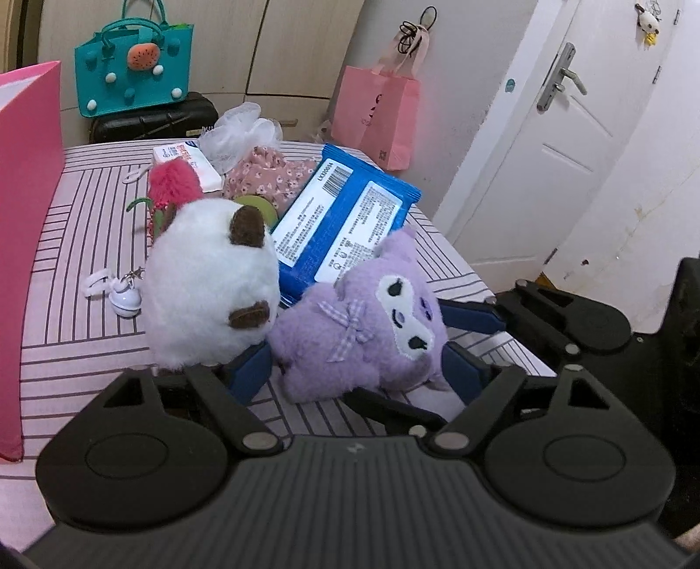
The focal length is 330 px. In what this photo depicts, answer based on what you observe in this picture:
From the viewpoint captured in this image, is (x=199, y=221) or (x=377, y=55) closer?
(x=199, y=221)

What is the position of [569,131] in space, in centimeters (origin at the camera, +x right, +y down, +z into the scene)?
(68.8, -43.8, 80.2)

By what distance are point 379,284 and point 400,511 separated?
0.140 metres

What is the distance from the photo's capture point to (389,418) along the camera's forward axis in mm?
136

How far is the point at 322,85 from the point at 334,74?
0.064 m

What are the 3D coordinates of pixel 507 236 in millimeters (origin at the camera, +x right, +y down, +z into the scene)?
(564, -121, 1095)

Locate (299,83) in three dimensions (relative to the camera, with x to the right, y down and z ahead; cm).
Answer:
(-18.9, -66.2, 101.8)

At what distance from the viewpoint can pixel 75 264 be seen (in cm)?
16.0

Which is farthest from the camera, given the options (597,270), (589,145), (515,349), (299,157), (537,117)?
(597,270)

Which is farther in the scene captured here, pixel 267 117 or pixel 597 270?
pixel 597 270

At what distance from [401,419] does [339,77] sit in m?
1.234

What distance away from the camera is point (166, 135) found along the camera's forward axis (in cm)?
67.6

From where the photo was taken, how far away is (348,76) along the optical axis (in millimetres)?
897

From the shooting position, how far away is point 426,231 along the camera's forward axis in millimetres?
327

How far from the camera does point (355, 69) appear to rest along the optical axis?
0.874 m

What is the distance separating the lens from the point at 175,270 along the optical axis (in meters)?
0.119

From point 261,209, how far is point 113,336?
0.124 meters

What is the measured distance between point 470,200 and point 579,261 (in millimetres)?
938

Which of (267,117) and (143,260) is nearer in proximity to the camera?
(143,260)

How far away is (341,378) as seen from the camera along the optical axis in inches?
5.98

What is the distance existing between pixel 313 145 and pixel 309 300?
0.958 ft

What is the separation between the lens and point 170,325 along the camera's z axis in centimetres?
12.0

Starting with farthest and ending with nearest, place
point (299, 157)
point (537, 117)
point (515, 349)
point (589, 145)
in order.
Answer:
point (589, 145) → point (537, 117) → point (299, 157) → point (515, 349)
